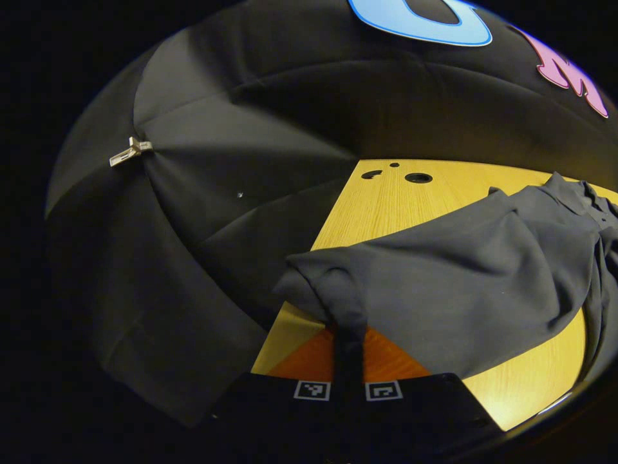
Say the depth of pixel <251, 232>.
Pixel <251, 232> sits about 45.8 centimetres away.
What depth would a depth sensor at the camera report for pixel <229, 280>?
Approximately 46.7 centimetres.
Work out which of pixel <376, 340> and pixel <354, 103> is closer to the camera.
The nearer one is pixel <376, 340>.
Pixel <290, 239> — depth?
Roughly 47.8 centimetres from the viewpoint.
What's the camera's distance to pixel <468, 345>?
The depth is 9.4 centimetres.
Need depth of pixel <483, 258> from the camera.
Roughly 14.1 centimetres.
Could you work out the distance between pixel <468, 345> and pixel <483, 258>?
9.7 centimetres or so.
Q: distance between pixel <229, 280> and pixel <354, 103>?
My estimate is 51.8 centimetres.
